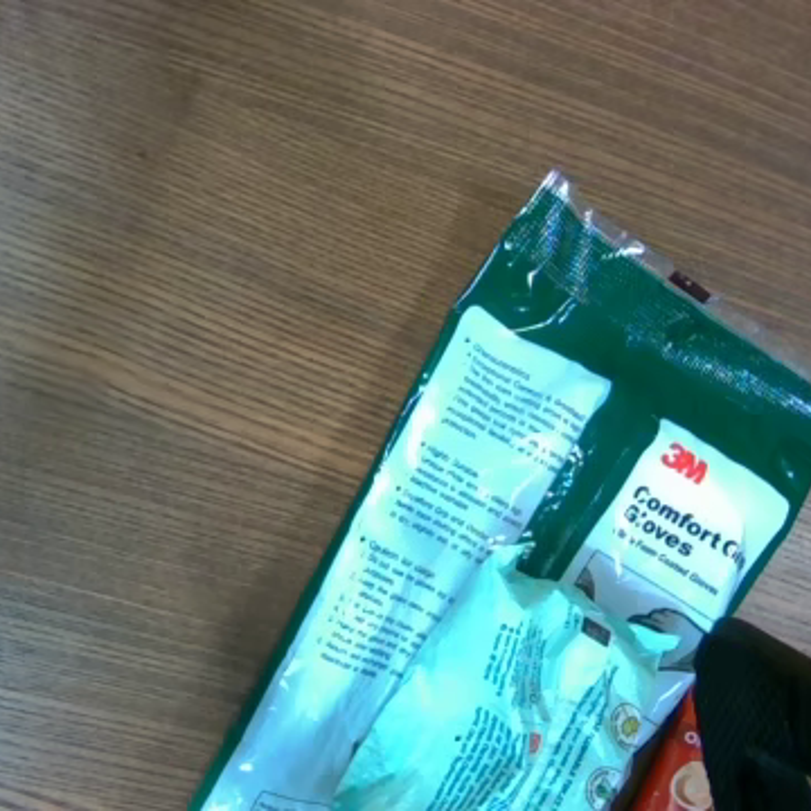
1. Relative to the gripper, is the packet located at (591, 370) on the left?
nope
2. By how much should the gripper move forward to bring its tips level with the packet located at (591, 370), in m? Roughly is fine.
0.14
